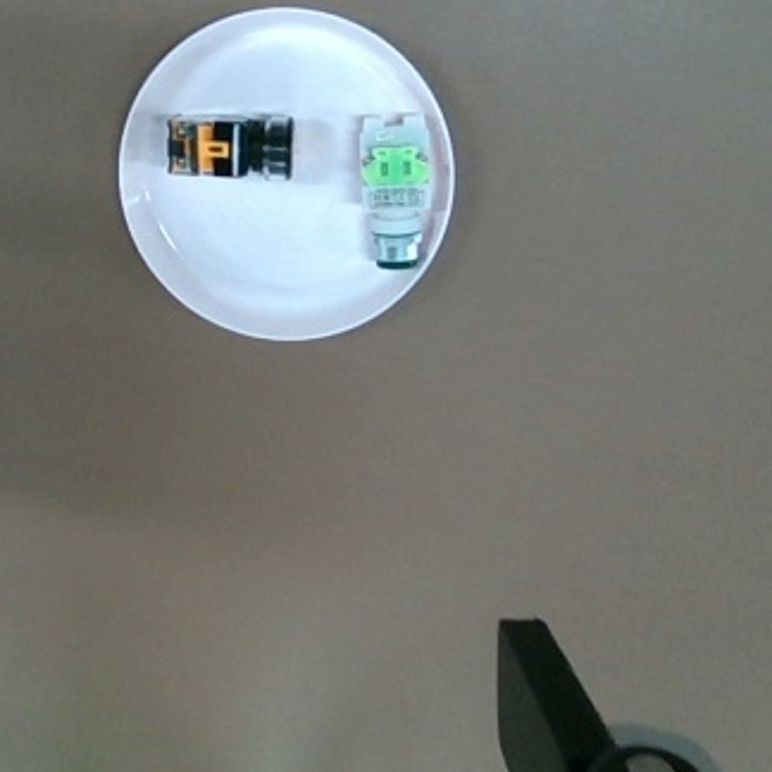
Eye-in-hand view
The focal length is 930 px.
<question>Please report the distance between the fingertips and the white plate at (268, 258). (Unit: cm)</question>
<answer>Distance is 37.9 cm.</answer>
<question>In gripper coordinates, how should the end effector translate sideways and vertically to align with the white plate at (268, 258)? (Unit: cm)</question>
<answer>It's 0.4 cm to the right and 4.3 cm up.</answer>
